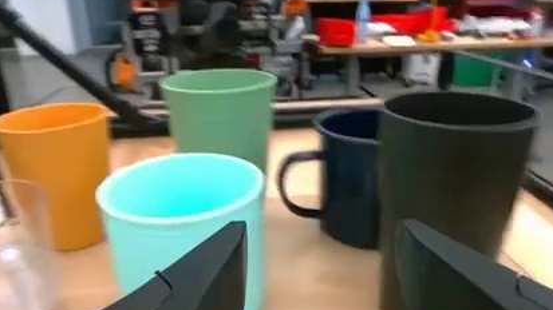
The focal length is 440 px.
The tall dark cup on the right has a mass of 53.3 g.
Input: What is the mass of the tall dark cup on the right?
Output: 53.3 g
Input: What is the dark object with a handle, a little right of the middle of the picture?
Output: It is a mug.
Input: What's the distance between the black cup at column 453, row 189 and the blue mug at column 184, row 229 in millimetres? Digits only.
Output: 124
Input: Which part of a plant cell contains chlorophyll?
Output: The chloroplast
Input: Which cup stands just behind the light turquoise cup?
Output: The green cup stands just behind the light turquoise cup.
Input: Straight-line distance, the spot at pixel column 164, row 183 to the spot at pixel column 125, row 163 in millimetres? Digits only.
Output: 393
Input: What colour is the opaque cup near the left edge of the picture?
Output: The opaque cup near the left edge is orange.
